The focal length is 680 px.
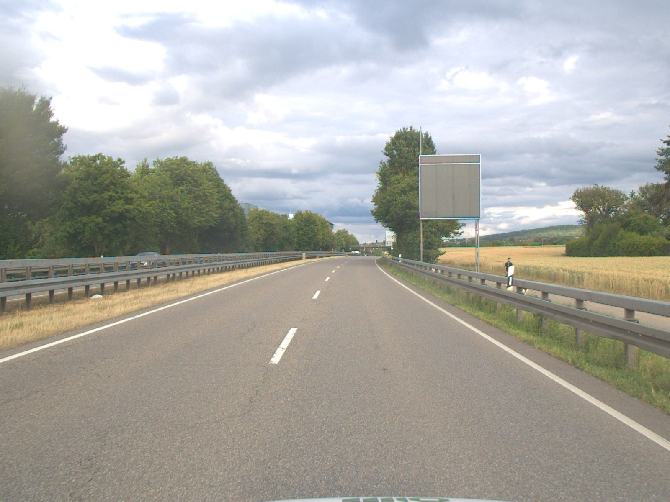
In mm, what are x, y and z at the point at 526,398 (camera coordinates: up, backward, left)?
(-1462, -6986, -1991)

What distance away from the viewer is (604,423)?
5927 millimetres

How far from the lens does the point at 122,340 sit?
11047 mm

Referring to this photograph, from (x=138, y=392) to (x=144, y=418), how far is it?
111 cm

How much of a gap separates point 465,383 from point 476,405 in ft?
3.12

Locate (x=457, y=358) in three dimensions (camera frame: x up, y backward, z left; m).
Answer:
(-1.45, -9.56, -1.74)

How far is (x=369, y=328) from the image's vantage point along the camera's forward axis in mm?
13165

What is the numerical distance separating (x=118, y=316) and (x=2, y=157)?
25144mm

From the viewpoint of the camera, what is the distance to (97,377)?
26.5 feet

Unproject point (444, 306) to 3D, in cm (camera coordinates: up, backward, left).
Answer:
(-146, -1859, -303)

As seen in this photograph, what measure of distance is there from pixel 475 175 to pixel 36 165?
26.2 meters

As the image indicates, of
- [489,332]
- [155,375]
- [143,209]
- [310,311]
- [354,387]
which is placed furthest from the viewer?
[143,209]

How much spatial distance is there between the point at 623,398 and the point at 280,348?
5169mm

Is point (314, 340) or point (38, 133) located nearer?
point (314, 340)

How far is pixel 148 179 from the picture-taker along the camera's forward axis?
3013 inches

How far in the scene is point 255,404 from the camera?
6.63 metres

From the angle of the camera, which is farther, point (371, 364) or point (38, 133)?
point (38, 133)

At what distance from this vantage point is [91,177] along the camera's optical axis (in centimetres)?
5995

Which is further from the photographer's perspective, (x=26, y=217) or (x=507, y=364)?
(x=26, y=217)

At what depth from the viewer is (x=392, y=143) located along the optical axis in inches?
2659

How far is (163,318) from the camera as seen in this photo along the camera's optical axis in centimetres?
1458

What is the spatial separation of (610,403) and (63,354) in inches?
285

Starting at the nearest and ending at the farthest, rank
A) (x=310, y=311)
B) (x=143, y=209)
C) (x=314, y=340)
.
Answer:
(x=314, y=340) → (x=310, y=311) → (x=143, y=209)
